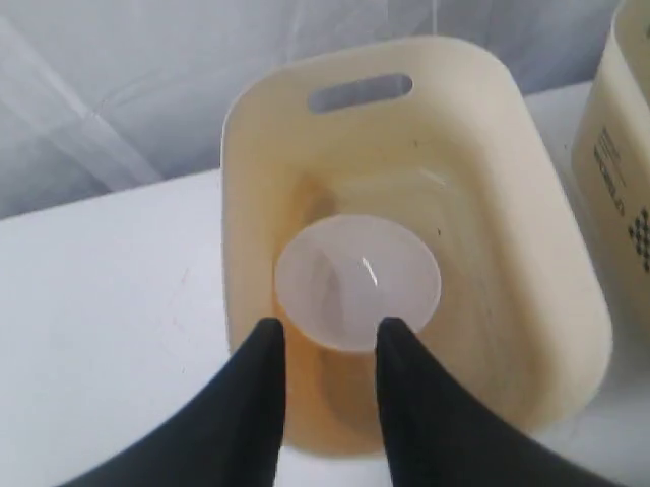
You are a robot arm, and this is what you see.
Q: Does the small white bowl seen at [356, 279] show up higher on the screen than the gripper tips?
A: yes
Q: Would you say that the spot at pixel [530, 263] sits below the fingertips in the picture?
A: no
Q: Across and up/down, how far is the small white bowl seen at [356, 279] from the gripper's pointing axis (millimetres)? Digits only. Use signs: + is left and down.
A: -25, 112
